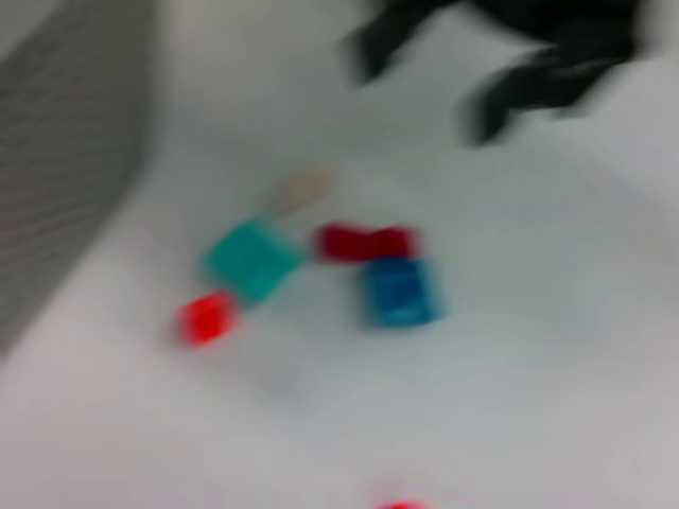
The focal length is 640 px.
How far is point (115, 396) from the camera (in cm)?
26.0
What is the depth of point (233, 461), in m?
0.26
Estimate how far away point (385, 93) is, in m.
0.39
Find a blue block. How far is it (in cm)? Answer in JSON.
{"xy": [397, 285], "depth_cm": 31.5}
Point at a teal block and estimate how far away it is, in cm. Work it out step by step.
Pixel: (253, 260)
Endpoints: (227, 237), (276, 286)
Apparent size = sqrt((276 - 227)^2 + (286 - 237)^2) = 69 px
True size ≈ 3.2 cm
Depth = focal length * true size / apparent size = 640 * 3.2 / 69 = 29.7 cm
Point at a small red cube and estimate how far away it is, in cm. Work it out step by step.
Pixel: (208, 317)
Endpoints: (183, 331), (235, 305)
Apparent size = sqrt((235 - 183)^2 + (331 - 305)^2) = 58 px
True size ≈ 2.7 cm
Depth = focal length * true size / apparent size = 640 * 2.7 / 58 = 29.8 cm
